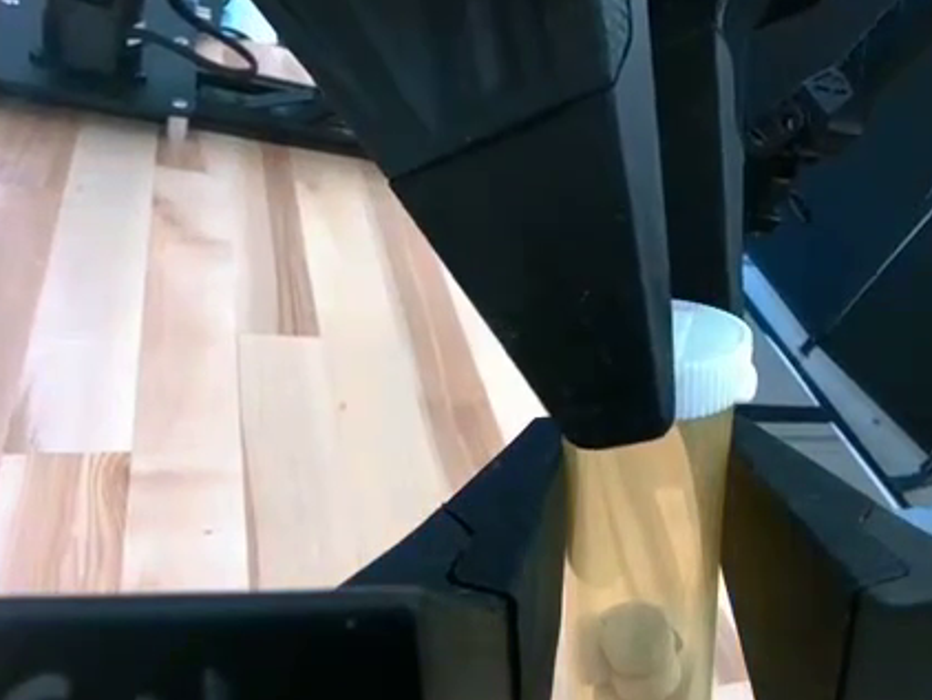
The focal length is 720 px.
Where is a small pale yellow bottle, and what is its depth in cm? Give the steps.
Position in the image: (643, 486)
Endpoints: (570, 500), (721, 521)
Span in the image = sqrt((721 - 570)**2 + (521 - 500)**2) = 152 px
Physical span ~ 2.0 cm
Distance = focal length * physical span / span in the image = 720 * 2.0 / 152 = 9.5 cm
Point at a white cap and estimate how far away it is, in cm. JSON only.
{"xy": [714, 341], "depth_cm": 8.7}
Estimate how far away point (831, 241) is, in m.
2.446
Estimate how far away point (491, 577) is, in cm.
6.1
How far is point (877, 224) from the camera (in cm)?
230.4
